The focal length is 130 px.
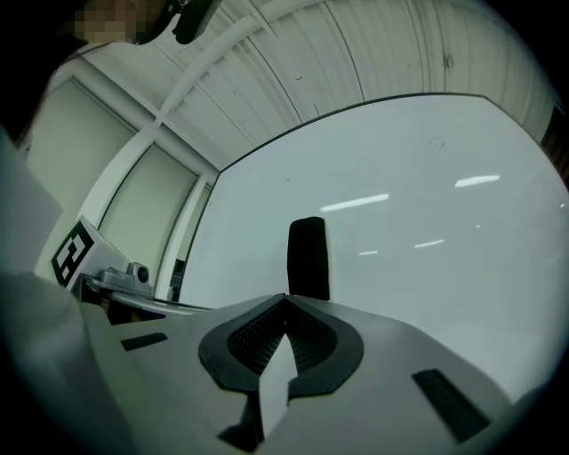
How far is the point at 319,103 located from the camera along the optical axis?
3.255ft

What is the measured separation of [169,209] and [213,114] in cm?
119.9

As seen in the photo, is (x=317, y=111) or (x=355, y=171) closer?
(x=355, y=171)

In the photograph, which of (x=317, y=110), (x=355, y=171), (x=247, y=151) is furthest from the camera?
(x=247, y=151)

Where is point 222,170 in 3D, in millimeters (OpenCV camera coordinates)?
(-297, -266, 569)

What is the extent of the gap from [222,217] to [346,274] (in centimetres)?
35.5

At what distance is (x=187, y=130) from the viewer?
1155 mm

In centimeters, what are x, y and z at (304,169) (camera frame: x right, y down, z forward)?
(4.0, -12.5, 27.6)

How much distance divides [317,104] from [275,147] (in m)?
1.146

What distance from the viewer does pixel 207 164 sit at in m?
1.609

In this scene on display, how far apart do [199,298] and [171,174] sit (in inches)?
69.96

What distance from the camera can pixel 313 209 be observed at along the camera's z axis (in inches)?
8.67

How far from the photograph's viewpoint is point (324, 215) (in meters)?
0.205

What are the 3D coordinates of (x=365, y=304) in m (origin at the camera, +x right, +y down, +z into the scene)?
(0.090, 0.088, 0.126)

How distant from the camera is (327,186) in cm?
22.5

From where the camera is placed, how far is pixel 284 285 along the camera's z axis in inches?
7.35

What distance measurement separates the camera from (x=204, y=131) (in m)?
1.214

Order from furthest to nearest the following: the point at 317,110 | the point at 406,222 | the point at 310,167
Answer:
the point at 317,110 → the point at 310,167 → the point at 406,222

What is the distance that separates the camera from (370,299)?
126mm

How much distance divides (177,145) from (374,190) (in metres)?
2.053

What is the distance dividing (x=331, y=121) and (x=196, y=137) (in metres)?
1.700

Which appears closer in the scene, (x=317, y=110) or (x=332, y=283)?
(x=332, y=283)

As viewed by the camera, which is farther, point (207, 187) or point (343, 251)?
point (207, 187)
